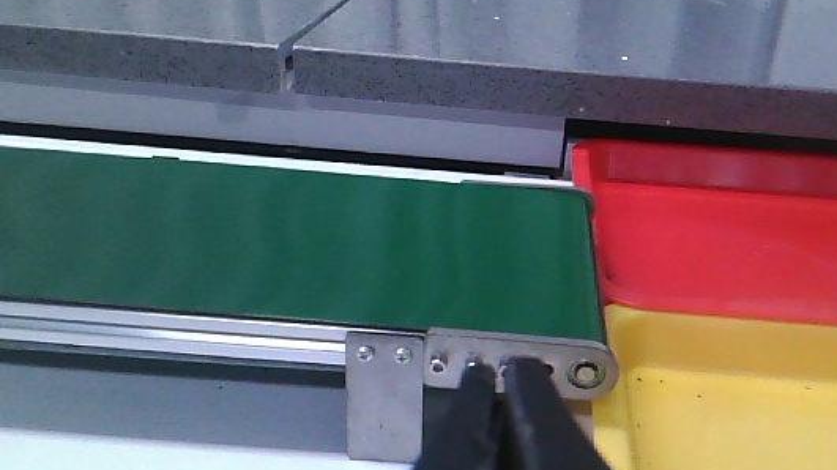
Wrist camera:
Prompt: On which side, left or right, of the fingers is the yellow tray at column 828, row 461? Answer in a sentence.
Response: Aligning the TCP with the yellow tray at column 828, row 461 requires a shift to the right.

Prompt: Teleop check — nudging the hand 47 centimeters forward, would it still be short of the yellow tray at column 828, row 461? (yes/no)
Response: no

